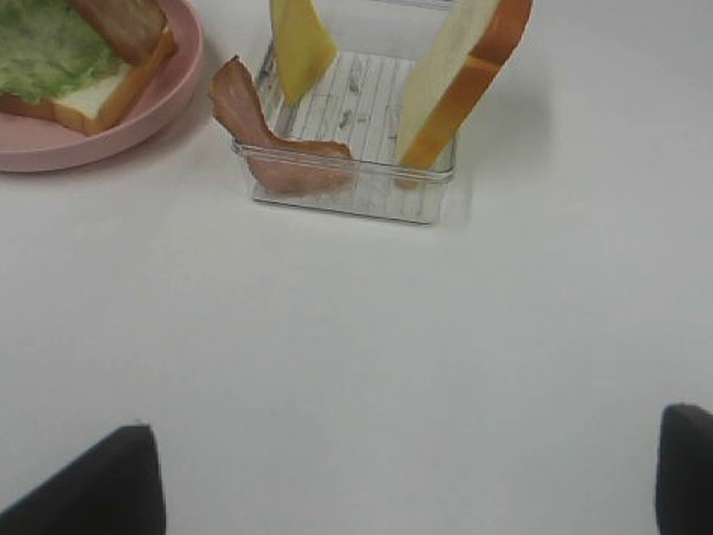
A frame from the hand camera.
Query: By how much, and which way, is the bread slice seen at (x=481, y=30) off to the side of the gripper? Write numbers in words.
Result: right two inches
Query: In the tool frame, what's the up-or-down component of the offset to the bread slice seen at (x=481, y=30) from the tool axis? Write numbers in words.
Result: up two inches
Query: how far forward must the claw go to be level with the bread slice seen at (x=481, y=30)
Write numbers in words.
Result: thirteen inches
